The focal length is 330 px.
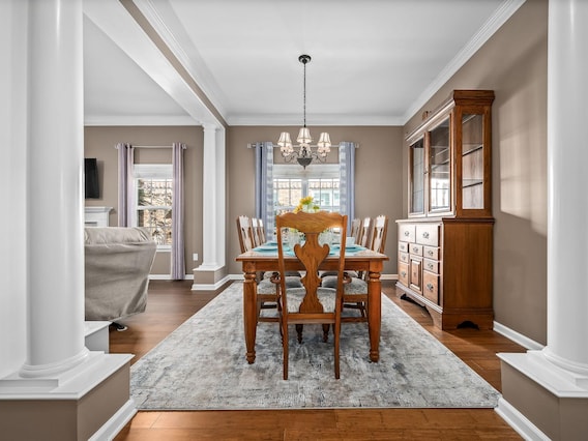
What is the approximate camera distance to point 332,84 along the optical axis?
442 cm

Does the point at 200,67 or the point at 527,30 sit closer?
the point at 527,30

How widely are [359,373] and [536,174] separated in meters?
1.98

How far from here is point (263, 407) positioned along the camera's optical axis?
167 cm

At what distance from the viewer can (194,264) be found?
19.4ft

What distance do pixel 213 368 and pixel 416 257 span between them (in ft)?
7.91

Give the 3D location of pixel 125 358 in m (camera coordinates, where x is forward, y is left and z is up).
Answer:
(1.62, 0.82, -0.68)

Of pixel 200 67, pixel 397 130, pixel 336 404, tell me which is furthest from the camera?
pixel 397 130

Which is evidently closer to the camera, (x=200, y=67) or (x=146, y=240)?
(x=146, y=240)

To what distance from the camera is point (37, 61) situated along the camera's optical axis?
4.57 feet

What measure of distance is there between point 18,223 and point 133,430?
1073 mm

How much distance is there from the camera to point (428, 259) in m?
3.23

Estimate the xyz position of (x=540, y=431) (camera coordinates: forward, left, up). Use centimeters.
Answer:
(131, -103, -87)

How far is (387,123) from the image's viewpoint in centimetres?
581

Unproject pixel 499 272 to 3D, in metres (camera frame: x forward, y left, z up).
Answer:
(2.80, -1.81, -0.46)

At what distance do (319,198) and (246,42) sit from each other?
3.04 meters

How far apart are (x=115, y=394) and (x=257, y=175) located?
4.51 metres

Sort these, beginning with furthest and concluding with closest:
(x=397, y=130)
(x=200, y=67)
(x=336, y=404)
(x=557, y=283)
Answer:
(x=397, y=130) > (x=200, y=67) > (x=336, y=404) > (x=557, y=283)

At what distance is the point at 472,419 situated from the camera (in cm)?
154

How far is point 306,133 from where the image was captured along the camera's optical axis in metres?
3.70

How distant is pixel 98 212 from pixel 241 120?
3.00 m

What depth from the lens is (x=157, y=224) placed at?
19.9 ft

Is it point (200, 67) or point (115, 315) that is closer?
point (115, 315)
